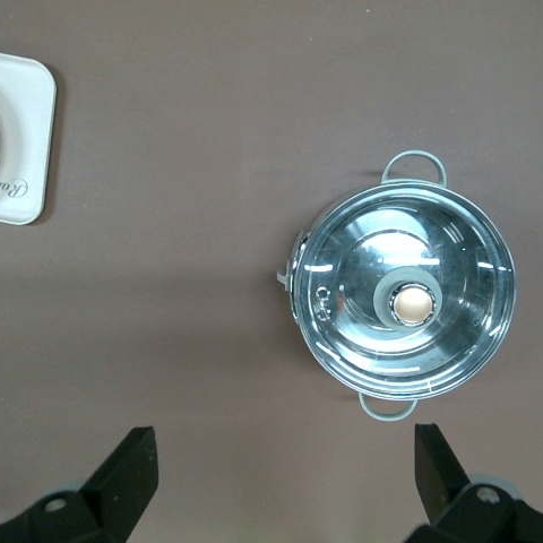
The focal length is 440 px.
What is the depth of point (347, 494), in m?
0.650
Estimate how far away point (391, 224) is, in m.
0.538
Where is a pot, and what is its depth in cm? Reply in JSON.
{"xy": [398, 279], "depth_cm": 44.7}
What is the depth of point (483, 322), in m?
0.509
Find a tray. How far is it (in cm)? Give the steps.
Pixel: (16, 85)
Edge pixels: (3, 54), (3, 221)
Size in pixels = 221 - 54 = 167 px
Real size ≈ 22.1 cm
Depth = focal length * real size / size in pixels = 440 * 22.1 / 167 = 58.2 cm
